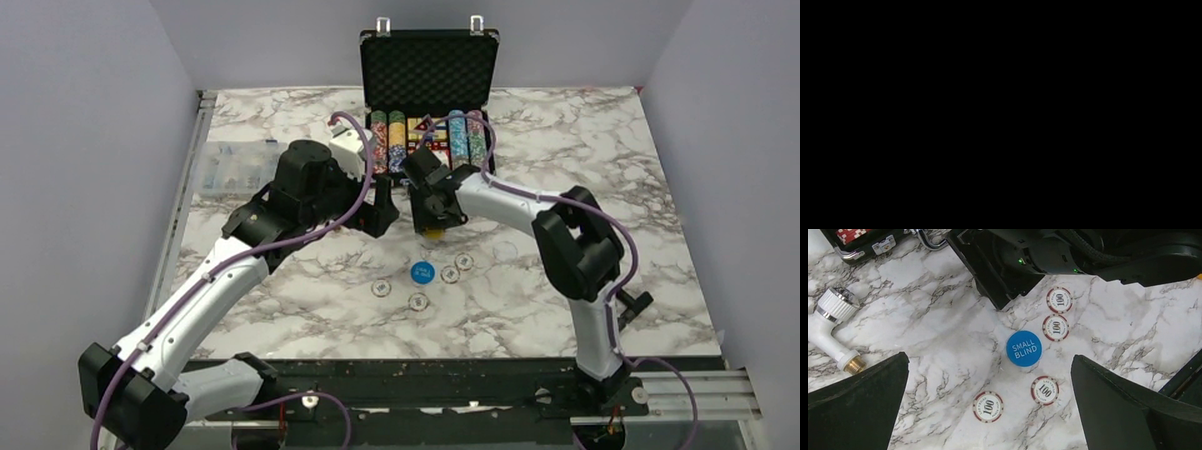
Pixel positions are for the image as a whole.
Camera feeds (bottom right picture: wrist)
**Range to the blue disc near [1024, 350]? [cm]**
around 38.3 cm

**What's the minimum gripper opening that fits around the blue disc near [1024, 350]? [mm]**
around 50 mm

